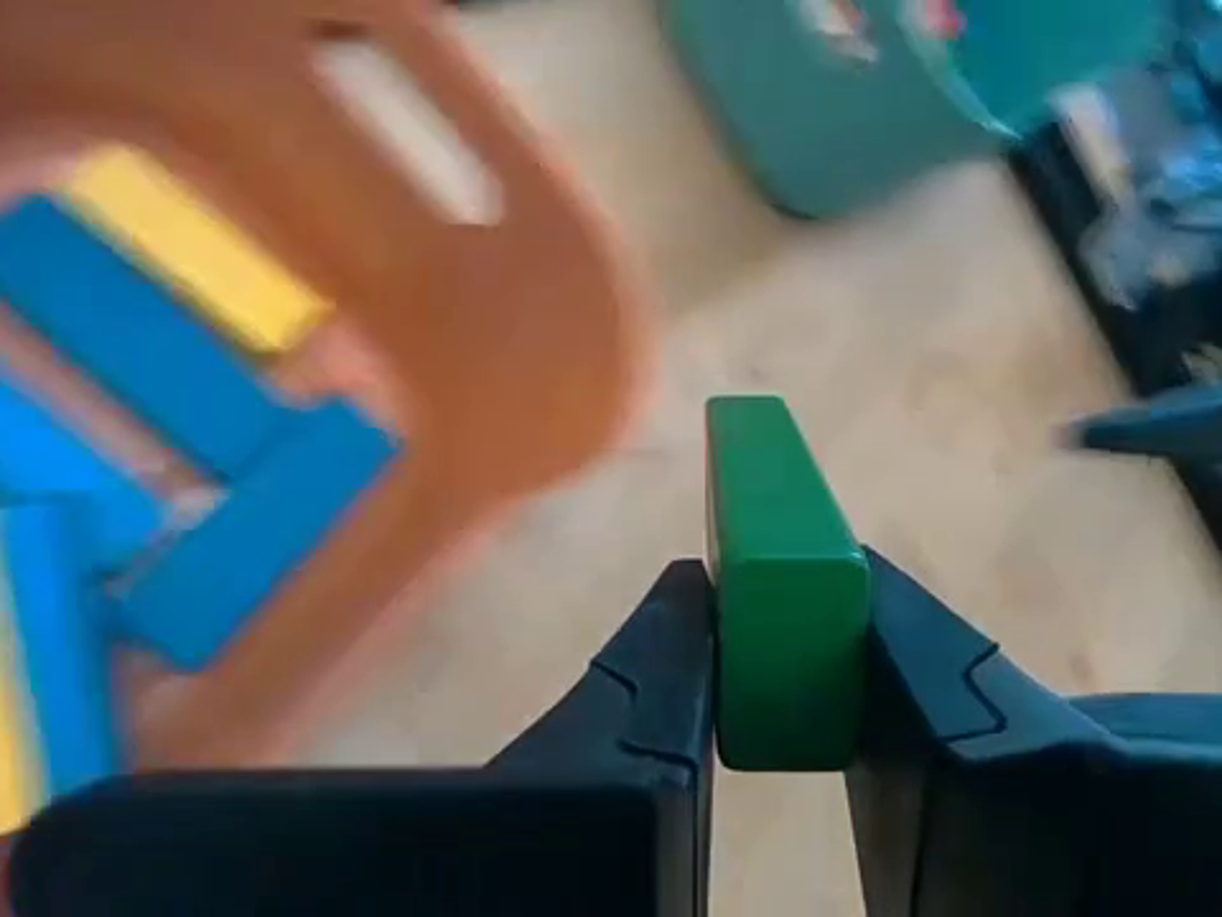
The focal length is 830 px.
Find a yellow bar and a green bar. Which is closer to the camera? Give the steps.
Yellow bar: at (161, 225), depth ≈ 24.1 cm
Green bar: at (790, 559), depth ≈ 8.0 cm
Depths: 8.0 < 24.1
Closer to the camera: green bar
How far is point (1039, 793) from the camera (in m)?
0.048
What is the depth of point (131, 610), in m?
0.215
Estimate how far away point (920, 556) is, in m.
0.432
